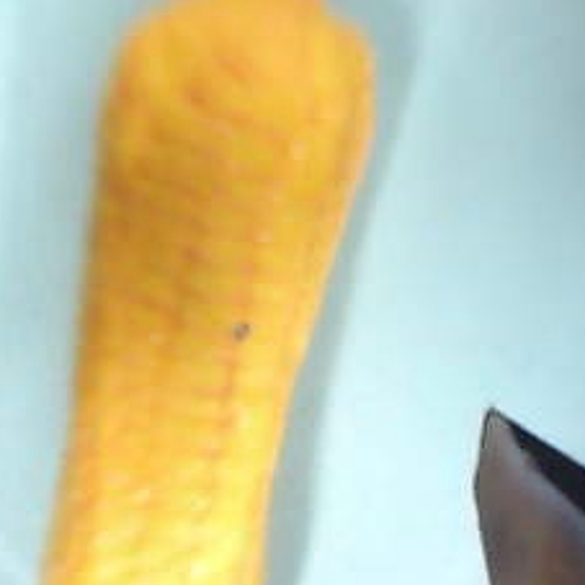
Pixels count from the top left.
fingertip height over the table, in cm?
roughly 6.5 centimeters
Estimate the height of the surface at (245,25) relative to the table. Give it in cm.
roughly 3.8 centimeters
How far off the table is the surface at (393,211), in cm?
roughly 0.0 centimeters
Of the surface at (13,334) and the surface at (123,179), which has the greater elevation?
the surface at (123,179)
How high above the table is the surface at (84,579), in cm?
roughly 3.8 centimeters
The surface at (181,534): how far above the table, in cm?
roughly 4.1 centimeters
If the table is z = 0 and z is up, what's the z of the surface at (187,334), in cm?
roughly 4.1 centimeters
